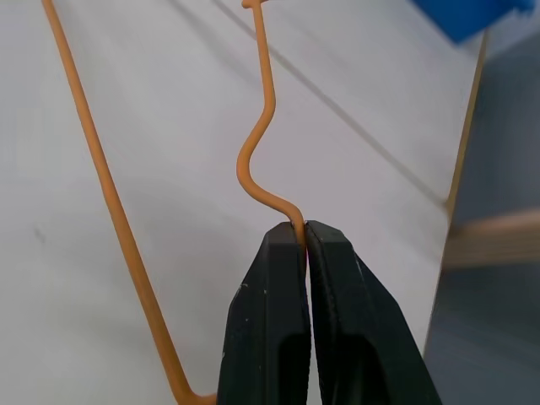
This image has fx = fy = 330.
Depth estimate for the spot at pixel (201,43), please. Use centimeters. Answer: 22.0 cm
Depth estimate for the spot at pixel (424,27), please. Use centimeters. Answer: 41.2 cm
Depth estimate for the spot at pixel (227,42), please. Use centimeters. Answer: 23.1 cm
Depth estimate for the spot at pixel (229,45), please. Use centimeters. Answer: 23.1 cm
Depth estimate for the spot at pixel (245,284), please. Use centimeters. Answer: 7.3 cm
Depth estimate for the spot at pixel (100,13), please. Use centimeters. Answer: 18.7 cm
